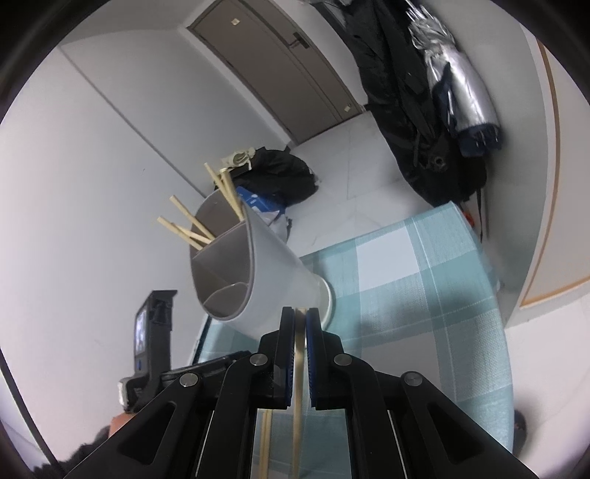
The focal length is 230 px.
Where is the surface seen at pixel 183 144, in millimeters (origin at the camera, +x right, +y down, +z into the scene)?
(-790, -740, 1246)

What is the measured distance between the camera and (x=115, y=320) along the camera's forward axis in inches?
28.62

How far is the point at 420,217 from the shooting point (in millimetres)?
265

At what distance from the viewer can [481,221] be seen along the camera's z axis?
45.0cm

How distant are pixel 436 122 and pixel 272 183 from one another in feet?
3.589

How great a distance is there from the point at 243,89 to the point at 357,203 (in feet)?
6.308

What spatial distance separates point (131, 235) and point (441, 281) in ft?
3.927

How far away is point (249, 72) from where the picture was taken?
1762mm

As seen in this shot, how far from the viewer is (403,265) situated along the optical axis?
244 mm

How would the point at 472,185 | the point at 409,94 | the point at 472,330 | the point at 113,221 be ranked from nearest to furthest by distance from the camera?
the point at 472,330 < the point at 409,94 < the point at 472,185 < the point at 113,221

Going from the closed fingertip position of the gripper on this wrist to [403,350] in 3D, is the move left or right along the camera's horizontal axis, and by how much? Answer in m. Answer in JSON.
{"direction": "right", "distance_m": 0.095}

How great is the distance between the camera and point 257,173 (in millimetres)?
1242

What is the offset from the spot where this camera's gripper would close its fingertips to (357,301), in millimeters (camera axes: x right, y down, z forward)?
(64, 18, 126)

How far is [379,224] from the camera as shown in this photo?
91.8 cm

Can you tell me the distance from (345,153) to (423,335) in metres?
1.614

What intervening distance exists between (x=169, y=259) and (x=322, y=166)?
1241mm

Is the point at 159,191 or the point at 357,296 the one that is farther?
the point at 159,191

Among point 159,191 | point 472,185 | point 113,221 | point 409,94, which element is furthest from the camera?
point 159,191

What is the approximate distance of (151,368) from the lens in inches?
5.95

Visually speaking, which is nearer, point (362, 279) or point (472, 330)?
point (472, 330)

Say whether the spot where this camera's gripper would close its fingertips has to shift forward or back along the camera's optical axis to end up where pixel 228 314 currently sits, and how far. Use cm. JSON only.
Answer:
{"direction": "forward", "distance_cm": 9.0}

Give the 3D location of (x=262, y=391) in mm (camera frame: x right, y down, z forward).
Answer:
(-13, 46, 66)

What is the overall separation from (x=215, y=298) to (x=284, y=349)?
0.547 feet

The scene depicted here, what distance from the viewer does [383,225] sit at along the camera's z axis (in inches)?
35.34

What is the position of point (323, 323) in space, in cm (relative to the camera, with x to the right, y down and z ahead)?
(2.5, 7.7, 24.9)

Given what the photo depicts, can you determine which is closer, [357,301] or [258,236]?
[258,236]

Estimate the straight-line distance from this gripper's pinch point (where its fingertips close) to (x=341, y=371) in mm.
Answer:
59
